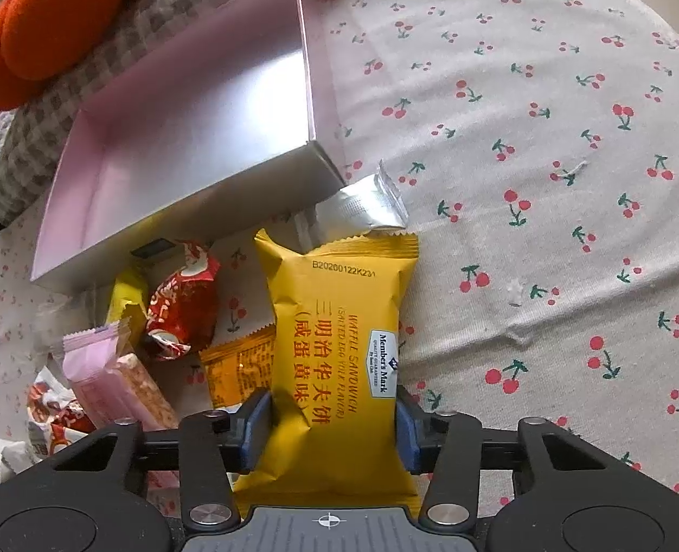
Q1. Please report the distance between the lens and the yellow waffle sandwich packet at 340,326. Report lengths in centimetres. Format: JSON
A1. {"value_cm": 12.2}

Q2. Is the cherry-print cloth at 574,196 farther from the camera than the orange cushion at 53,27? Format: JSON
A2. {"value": false}

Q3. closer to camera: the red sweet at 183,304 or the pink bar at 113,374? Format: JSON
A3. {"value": "pink bar"}

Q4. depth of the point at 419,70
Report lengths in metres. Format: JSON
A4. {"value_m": 0.222}

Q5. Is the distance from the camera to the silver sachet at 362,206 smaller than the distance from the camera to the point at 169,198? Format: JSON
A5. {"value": true}

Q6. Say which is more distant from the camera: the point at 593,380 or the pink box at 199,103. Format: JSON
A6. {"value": "pink box at 199,103"}

